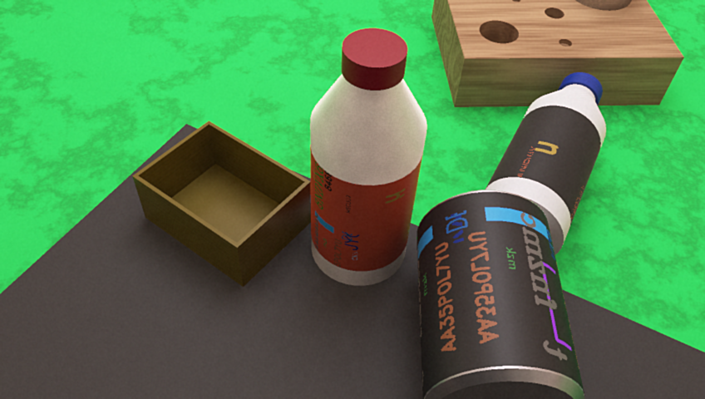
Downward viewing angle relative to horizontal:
49°
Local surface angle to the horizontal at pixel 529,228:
26°
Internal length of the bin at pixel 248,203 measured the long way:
80 mm
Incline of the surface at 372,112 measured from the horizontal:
61°
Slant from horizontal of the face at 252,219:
0°
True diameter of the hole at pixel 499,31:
30 mm
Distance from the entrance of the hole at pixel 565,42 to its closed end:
4 mm
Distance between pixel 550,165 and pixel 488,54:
122 mm
